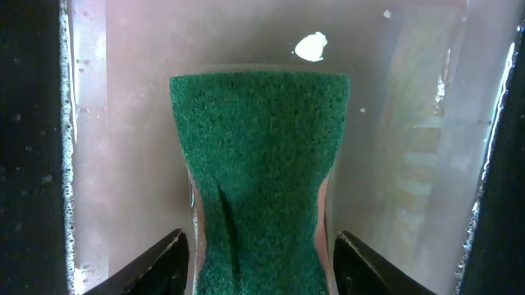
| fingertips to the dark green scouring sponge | 0.047 m |
